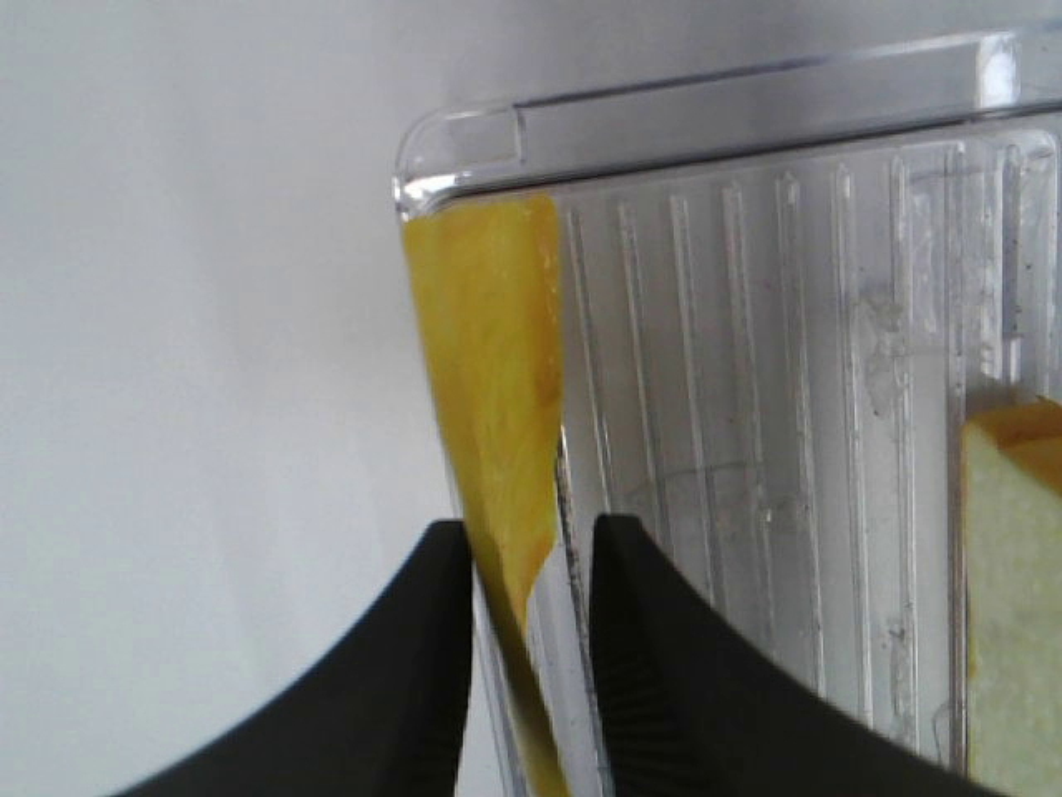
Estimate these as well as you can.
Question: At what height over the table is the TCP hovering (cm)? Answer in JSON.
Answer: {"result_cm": 7.0}

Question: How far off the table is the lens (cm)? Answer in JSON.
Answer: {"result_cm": 17.8}

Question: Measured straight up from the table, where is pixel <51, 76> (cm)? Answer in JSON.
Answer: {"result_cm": 0.0}

